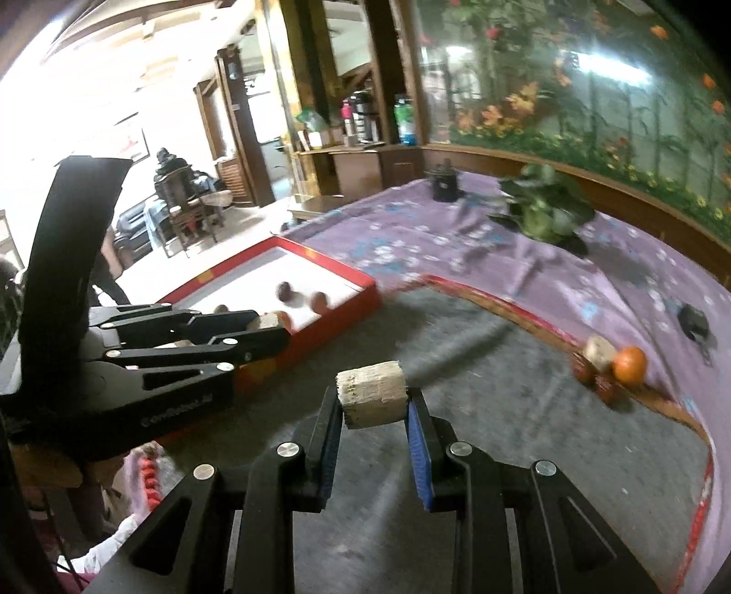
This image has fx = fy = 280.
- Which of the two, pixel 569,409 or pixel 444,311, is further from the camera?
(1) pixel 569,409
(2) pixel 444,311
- 2
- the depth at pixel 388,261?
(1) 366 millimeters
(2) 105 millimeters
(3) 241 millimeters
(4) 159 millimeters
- 1
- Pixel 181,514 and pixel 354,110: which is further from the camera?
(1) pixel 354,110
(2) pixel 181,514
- 1
